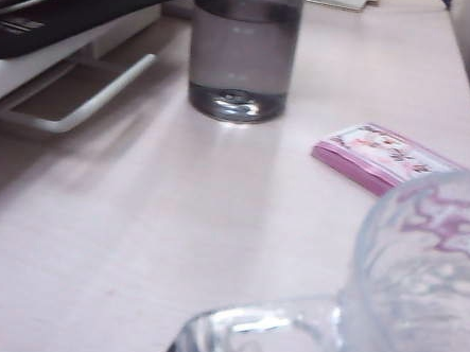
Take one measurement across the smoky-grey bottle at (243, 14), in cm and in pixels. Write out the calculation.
True span ≈ 6.4 cm
Endpoints: (195, 12), (300, 18)
Span in the image = √((300 - 195)² + (18 - 12)²) = 105 px
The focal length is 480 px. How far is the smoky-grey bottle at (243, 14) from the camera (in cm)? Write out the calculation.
Distance = focal length · true span / span in the image = 480 · 6.4 / 105 = 29.3 cm
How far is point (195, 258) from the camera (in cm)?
21.2
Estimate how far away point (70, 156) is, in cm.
26.5
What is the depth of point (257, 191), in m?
0.258
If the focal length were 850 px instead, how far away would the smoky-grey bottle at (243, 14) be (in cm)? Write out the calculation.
Distance = focal length · true span / span in the image = 850 · 6.4 / 105 = 51.8 cm
